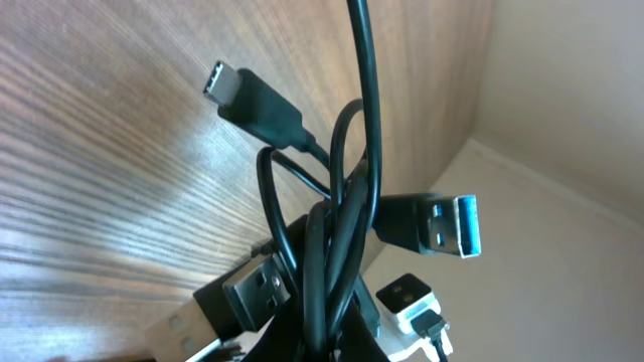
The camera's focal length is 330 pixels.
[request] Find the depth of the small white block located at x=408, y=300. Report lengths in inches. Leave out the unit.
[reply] 10.8
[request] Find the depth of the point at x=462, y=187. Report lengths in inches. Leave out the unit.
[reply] 36.3
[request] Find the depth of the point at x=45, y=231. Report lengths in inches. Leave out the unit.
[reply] 8.5
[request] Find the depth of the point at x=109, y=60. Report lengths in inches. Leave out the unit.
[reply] 7.5
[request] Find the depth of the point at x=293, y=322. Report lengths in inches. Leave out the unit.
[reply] 2.7
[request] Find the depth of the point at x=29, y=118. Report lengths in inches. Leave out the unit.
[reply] 7.0
